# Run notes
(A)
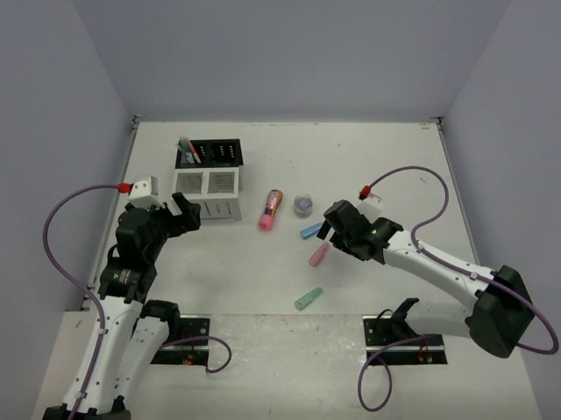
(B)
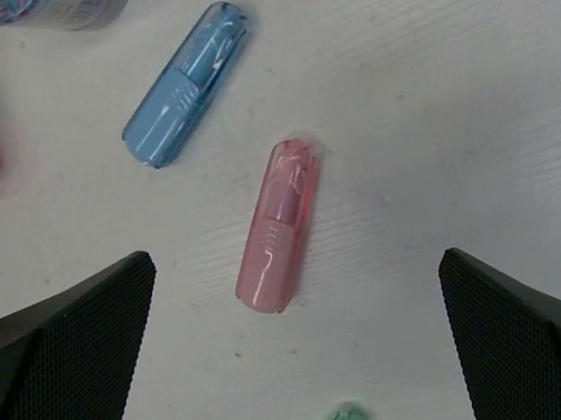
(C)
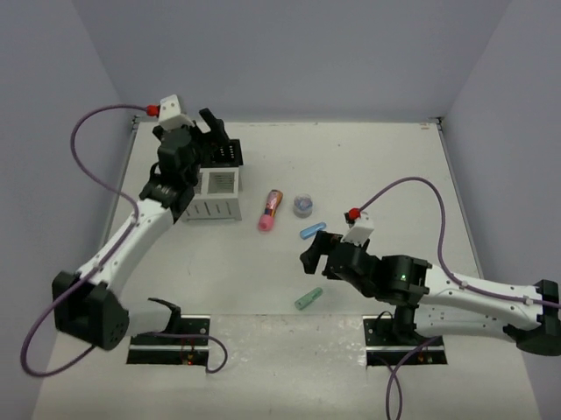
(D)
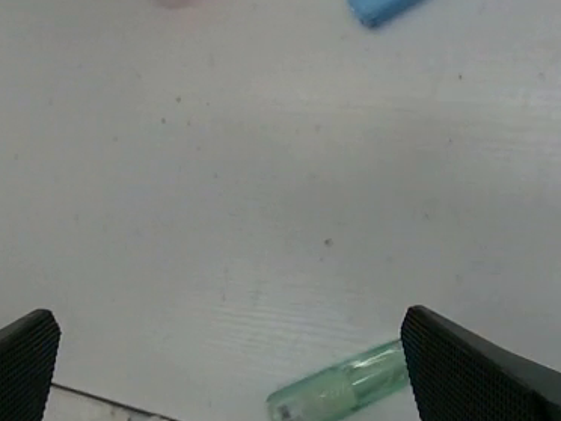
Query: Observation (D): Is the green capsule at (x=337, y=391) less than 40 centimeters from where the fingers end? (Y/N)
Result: Y
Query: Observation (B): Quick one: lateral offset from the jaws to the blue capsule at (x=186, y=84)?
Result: My estimate is 5.0 centimeters to the left.
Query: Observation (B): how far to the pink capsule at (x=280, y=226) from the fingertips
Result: The pink capsule at (x=280, y=226) is 8.2 centimeters away.
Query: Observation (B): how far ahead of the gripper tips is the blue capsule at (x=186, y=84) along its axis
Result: That'd be 9.9 centimeters.
